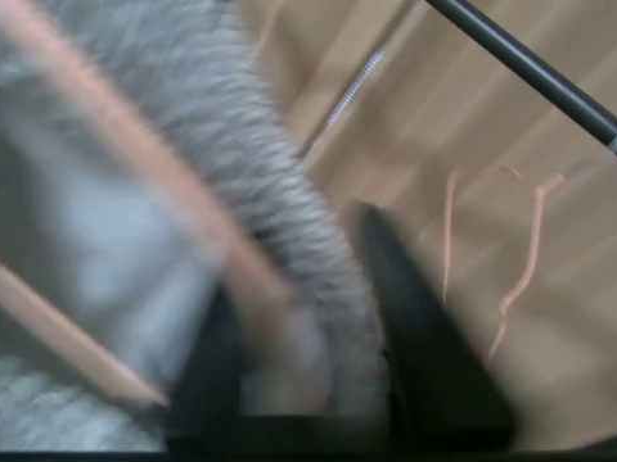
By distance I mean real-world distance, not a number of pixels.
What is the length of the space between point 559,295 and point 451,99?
36.4cm

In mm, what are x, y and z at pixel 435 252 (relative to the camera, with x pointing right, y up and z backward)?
(233, -40, -797)

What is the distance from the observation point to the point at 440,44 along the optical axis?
0.65m

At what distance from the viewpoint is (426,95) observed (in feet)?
2.28

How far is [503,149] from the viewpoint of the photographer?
66.7 centimetres

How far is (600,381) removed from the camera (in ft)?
2.40

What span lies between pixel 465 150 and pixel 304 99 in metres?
0.30

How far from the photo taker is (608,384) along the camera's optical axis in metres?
0.73

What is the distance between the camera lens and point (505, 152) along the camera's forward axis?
0.67m

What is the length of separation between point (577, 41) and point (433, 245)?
0.37 m

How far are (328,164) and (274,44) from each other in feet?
0.80

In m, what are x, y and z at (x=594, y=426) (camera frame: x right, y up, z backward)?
(0.504, -0.347, -0.771)

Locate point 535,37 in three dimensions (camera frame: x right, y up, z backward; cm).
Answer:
(31.2, 26.7, -59.8)

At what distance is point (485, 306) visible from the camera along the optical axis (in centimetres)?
78.1

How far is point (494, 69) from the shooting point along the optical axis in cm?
64.0

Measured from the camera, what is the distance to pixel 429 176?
0.74 m

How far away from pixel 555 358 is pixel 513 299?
126 mm

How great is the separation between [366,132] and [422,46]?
0.544 ft
